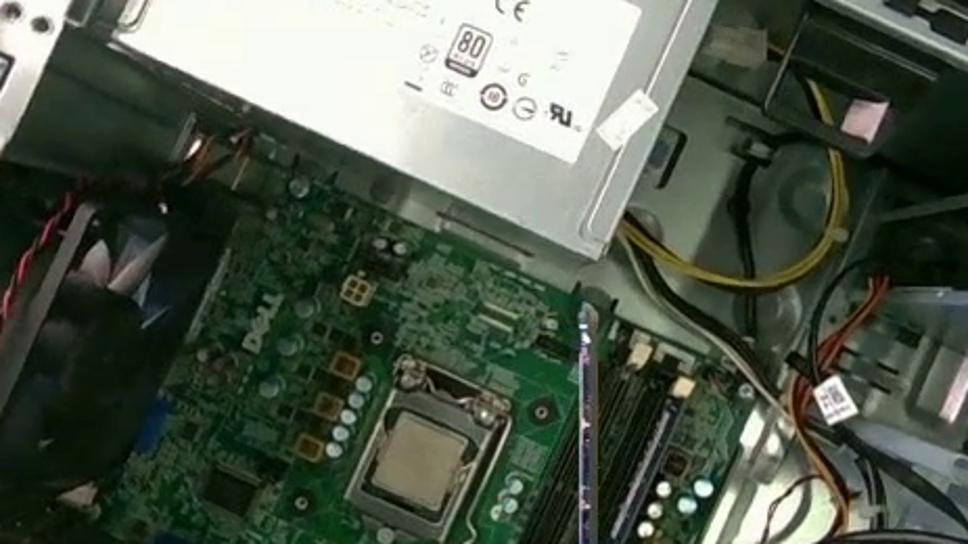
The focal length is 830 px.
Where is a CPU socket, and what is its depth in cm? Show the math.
Location: (444, 427)
Edges: (395, 527), (461, 378)
Size in the image = √((461 - 395)² + (527 - 378)²) = 163 px
Real size ≈ 6.6 cm
Depth = focal length × real size / size in the image = 830 × 6.6 / 163 = 33.6 cm
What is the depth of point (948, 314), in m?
0.284
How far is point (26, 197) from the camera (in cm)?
20.5
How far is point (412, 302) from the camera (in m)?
0.345
